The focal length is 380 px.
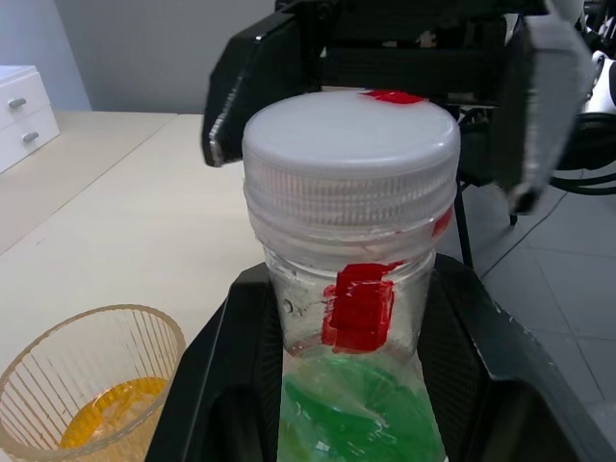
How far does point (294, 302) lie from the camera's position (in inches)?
2.71

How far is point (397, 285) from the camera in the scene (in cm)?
6.4

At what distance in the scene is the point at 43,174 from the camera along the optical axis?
1.613 ft

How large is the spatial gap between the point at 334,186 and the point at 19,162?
62.3cm

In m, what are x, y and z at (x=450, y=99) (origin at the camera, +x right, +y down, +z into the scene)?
(0.043, -0.039, 0.110)

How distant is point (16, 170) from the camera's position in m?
0.501

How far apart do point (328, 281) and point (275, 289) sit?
0.047 feet

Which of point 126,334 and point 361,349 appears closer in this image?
point 361,349

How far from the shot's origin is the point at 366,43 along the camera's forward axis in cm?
10.9

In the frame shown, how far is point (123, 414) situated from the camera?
0.604ft

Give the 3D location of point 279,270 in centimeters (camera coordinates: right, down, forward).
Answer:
(-0.4, 0.7, 6.7)

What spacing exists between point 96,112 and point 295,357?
78.3 cm

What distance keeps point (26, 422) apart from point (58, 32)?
0.907 meters

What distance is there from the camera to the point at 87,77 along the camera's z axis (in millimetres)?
826

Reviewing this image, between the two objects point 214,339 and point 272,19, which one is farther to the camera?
point 272,19

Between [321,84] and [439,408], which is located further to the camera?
[321,84]

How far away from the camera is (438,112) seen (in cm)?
6.5

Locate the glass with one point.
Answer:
(91,386)
